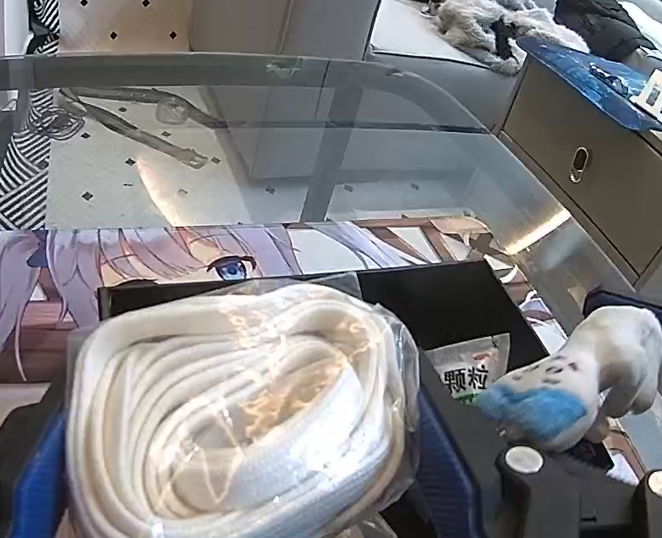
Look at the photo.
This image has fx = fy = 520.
Q: Estimate how far from the lens pixel (573,387) is. In centimetres, please. Reply in plain English.
A: Looks like 13 centimetres.
Q: If you measured straight from pixel (595,321) to pixel (599,390) with a ruler, what would you get (centimetres)? Reply in plain English.
A: It comes to 3 centimetres.
Q: Which is closer: pixel (167,331), pixel (177,530)? Reply in plain English.
A: Pixel (177,530), by the look of it.
Q: Estimate the camera's range to pixel (405,383). In centimetres, please. Reply in plain English.
A: That's 11 centimetres.
Q: Hey, which is nearer the camera, pixel (599,390) or pixel (595,321)? Reply in plain English.
A: The nearer one is pixel (599,390).
